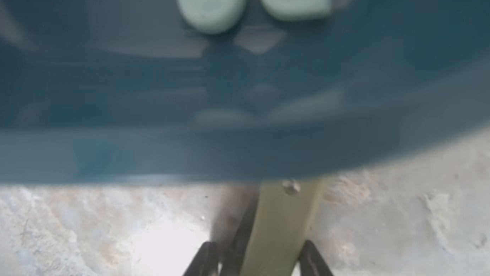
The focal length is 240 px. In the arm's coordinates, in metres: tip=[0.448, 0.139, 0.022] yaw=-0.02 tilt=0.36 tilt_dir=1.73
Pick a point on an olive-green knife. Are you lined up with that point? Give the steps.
Olive-green knife: pixel (280, 239)
Going straight down, the gripper lands at: (258, 249)
Gap right in the image ~ 0.009 m
Gap up in the image ~ 0.010 m
Image right, in the arm's axes = (cos(yaw), sin(yaw)) = (cos(-0.02), sin(-0.02)) = (1.000, -0.020)
Image up, in the arm's axes = (-sin(yaw), cos(yaw)) = (0.020, 1.000)
Move = gap right * image right + gap up * image up = 0.009 * (1.000, -0.020) + 0.010 * (0.020, 1.000) = (0.009, 0.010) m
New position = tip + move = (0.448, 0.139) + (0.009, 0.010) = (0.457, 0.149) m
Length of the move = sqrt(0.009**2 + 0.010**2) = 0.013 m
Lined up (within 0.02 m)? 0.013 < 0.02, so yes
